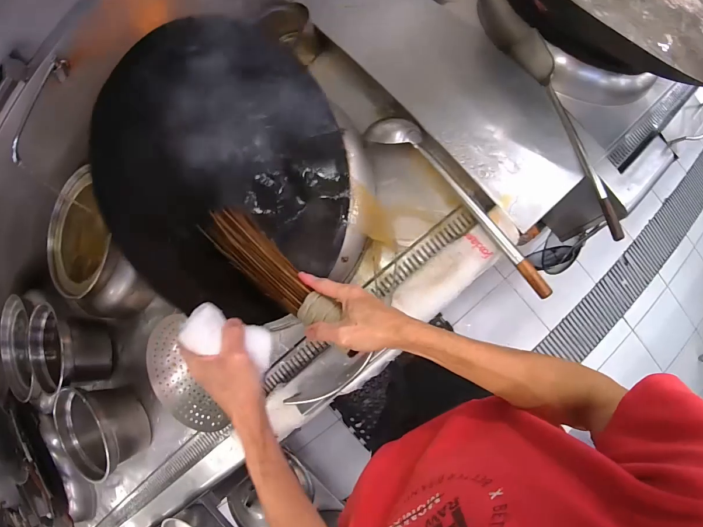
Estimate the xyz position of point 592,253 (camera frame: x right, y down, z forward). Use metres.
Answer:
(0.979, -0.041, 1.231)

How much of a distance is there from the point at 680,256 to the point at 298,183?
1.730 meters

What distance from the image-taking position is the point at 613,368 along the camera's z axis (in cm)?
117.1

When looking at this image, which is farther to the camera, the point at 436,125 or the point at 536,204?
the point at 436,125

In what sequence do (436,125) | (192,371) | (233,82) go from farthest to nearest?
(436,125)
(233,82)
(192,371)

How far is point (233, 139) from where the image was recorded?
0.548m

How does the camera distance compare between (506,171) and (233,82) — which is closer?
(233,82)

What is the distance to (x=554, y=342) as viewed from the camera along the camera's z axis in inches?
52.08

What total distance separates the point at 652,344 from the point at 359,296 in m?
1.498

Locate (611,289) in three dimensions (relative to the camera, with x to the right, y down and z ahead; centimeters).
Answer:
(111.6, 12.0, 126.1)

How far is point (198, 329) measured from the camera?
351mm

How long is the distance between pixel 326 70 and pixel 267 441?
0.817 meters

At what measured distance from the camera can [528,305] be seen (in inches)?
52.16

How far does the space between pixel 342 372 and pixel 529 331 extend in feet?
3.360

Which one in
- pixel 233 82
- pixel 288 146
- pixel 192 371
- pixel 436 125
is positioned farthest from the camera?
pixel 436 125

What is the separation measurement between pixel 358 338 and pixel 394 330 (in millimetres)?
40

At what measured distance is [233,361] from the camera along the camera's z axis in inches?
13.33

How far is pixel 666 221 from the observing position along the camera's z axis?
1.213m

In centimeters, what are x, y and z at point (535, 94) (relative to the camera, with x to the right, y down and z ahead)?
(39.6, -38.8, 66.6)

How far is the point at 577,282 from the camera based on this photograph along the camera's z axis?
1277mm

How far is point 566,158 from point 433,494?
67.4cm

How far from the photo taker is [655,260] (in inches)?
48.25
